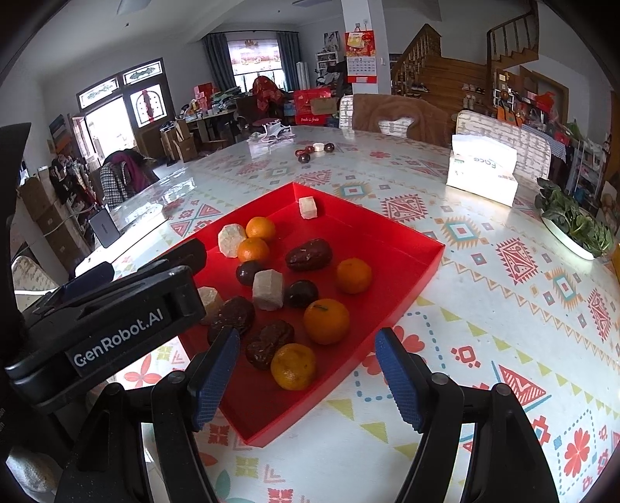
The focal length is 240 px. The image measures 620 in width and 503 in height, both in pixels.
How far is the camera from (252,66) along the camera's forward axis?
14.195 feet

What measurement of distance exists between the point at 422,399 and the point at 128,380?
0.252 metres

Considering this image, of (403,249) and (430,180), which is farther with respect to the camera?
(430,180)

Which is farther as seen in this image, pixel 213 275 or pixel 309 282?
pixel 213 275

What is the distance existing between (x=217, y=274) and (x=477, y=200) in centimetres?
42.6

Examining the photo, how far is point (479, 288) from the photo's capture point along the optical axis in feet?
0.663

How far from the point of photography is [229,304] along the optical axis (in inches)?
7.54

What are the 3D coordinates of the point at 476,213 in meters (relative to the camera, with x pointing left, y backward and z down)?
(-0.269, -0.298, -0.084)

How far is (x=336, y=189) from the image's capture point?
15.04 inches

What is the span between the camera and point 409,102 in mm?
693

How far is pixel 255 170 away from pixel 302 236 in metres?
0.306

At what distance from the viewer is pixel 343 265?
21.0cm

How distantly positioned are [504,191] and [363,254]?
0.312 metres

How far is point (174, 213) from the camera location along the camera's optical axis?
414 mm

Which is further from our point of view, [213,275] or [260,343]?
[213,275]

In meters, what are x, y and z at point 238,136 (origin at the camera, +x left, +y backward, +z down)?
(1.080, -3.253, -2.082)

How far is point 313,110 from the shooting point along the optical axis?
7.696 ft

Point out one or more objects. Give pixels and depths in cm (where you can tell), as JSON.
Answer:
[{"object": "orange", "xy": [292, 366], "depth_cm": 14.4}, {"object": "red tray", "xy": [422, 267]}, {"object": "tissue box", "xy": [483, 168], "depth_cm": 30.2}]
